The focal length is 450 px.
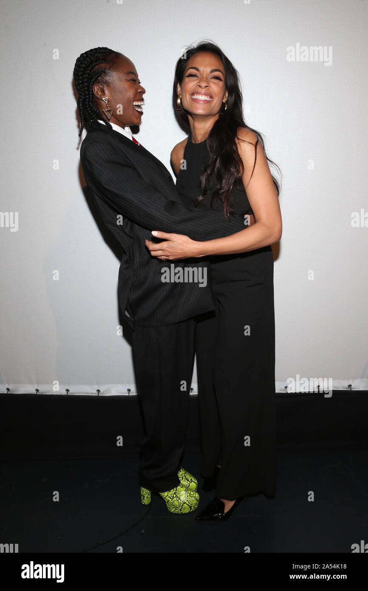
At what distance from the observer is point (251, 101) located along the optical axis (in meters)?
2.24

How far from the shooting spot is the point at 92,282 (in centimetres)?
241

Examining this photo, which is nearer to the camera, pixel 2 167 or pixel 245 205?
pixel 245 205

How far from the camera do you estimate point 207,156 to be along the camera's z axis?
69.6 inches

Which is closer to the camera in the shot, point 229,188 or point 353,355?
point 229,188

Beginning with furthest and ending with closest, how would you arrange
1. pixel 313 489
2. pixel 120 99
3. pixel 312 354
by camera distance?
pixel 312 354, pixel 313 489, pixel 120 99

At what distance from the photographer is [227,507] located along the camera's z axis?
6.32ft

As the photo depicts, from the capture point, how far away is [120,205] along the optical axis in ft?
5.19

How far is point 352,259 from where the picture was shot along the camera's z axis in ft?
7.93

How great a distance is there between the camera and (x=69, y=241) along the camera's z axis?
2.36 meters

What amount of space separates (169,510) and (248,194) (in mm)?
1401

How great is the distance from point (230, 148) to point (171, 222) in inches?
15.3

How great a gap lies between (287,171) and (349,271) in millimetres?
637

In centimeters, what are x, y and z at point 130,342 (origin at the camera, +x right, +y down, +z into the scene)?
(-30, 26, 246)

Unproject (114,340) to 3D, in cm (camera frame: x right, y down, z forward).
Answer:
(-38, 25, 246)

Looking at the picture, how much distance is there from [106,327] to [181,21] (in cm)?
158

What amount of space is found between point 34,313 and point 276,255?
1.35 m

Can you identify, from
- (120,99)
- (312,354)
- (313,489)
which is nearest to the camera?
(120,99)

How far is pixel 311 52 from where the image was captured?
2201 millimetres

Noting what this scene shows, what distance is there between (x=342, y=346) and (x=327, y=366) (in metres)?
0.14

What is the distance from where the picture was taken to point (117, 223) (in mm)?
1692

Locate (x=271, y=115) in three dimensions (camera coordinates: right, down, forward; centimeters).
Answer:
(44, -91, 225)

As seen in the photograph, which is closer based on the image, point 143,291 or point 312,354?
point 143,291
